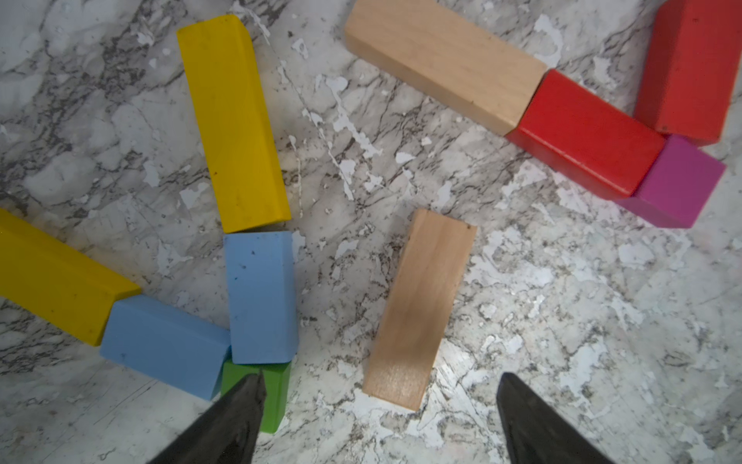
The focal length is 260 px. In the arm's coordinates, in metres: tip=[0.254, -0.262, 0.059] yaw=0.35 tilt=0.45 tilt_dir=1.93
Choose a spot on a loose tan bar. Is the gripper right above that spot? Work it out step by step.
Loose tan bar: at (419, 309)
Going straight down, the gripper lands at: (374, 345)
Offset right in the image ≈ 0.021 m
Offset up in the image ≈ 0.018 m
Image right, in the arm's axes = (cos(yaw), sin(yaw)) = (cos(0.35), sin(0.35)) = (0.939, 0.343)
Image up, in the arm's axes = (-sin(yaw), cos(yaw)) = (-0.343, 0.939)
Move = offset right × image right + offset up × image up = 0.021 × (0.939, 0.343) + 0.018 × (-0.343, 0.939) = (0.014, 0.024) m
New position = tip + move = (0.254, -0.262) + (0.014, 0.024) = (0.268, -0.238) m
Length of the move = √(0.014² + 0.024²) = 0.028 m
Lined up (within 0.02 m)? 0.028 ≥ 0.02, so no
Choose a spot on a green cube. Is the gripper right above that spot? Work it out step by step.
Green cube: at (278, 393)
Going straight down, the gripper lands at: (374, 345)
Offset right in the image ≈ -0.047 m
Offset up in the image ≈ -0.021 m
Image right, in the arm's axes = (cos(yaw), sin(yaw)) = (cos(0.35), sin(0.35)) = (0.939, 0.343)
Image up, in the arm's axes = (-sin(yaw), cos(yaw)) = (-0.343, 0.939)
Move = offset right × image right + offset up × image up = -0.047 × (0.939, 0.343) + (-0.021) × (-0.343, 0.939) = (-0.037, -0.036) m
New position = tip + move = (0.254, -0.262) + (-0.037, -0.036) = (0.217, -0.298) m
Length of the move = √((-0.037)² + (-0.036)²) = 0.052 m
Lined up (within 0.02 m)? 0.052 ≥ 0.02, so no
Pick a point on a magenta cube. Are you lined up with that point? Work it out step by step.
Magenta cube: at (682, 180)
Going straight down, the gripper lands at: (374, 345)
Offset right in the image ≈ 0.140 m
Offset up in the image ≈ 0.074 m
Image right, in the arm's axes = (cos(yaw), sin(yaw)) = (cos(0.35), sin(0.35)) = (0.939, 0.343)
Image up, in the arm's axes = (-sin(yaw), cos(yaw)) = (-0.343, 0.939)
Move = offset right × image right + offset up × image up = 0.140 × (0.939, 0.343) + 0.074 × (-0.343, 0.939) = (0.106, 0.118) m
New position = tip + move = (0.254, -0.262) + (0.106, 0.118) = (0.360, -0.144) m
Length of the move = √(0.106² + 0.118²) = 0.159 m
Lined up (within 0.02 m)? 0.159 ≥ 0.02, so no
